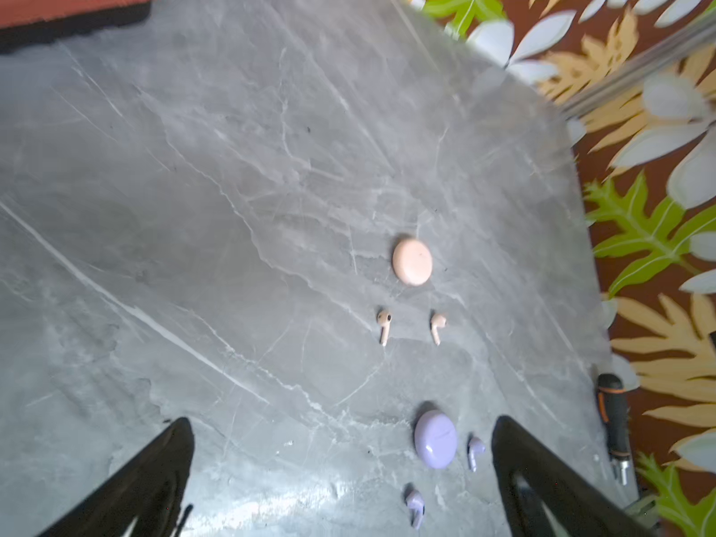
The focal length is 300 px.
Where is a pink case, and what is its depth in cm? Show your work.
Position in the image: (411, 261)
Endpoints: (410, 285), (414, 237)
Span in pixels = √((414 - 410)² + (285 - 237)²) = 48 px
True span ≈ 5.2 cm
Distance = focal length · true span / span in pixels = 300 · 5.2 / 48 = 32.5 cm
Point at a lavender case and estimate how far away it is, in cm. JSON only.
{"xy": [435, 439], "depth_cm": 29.7}
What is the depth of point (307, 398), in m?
0.26
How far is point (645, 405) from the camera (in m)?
0.55
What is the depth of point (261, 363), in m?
0.25
